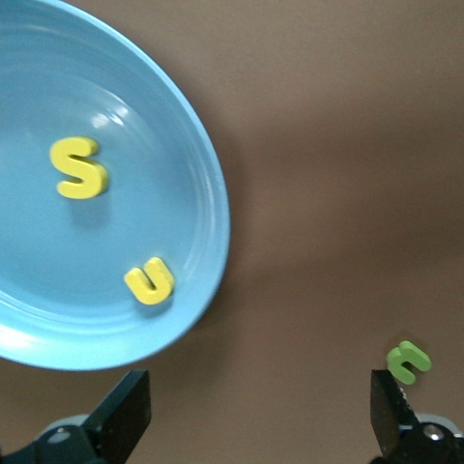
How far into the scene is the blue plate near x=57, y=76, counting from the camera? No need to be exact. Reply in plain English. The z-distance from the camera to the blue plate near x=57, y=76 is 18 centimetres.
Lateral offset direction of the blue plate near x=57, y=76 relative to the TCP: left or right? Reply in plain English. Aligning the TCP with the blue plate near x=57, y=76 requires a shift to the left.
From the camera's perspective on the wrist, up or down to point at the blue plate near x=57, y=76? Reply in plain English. In image space, the end effector points at the blue plate near x=57, y=76 after moving up.
